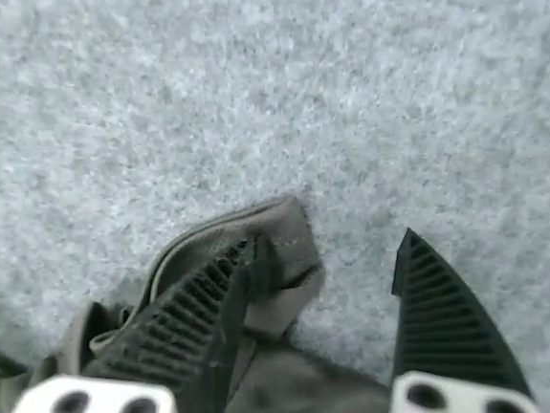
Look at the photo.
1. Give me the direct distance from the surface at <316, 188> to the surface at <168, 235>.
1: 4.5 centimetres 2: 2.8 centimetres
1
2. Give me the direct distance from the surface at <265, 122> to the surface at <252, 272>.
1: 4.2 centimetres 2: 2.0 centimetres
1
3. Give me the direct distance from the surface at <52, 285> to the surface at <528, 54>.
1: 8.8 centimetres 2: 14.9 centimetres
2
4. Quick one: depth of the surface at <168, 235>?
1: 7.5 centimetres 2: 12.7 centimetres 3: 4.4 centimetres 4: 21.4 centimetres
2
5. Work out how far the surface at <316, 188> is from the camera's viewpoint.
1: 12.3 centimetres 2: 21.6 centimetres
1
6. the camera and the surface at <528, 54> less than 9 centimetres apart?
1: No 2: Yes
1
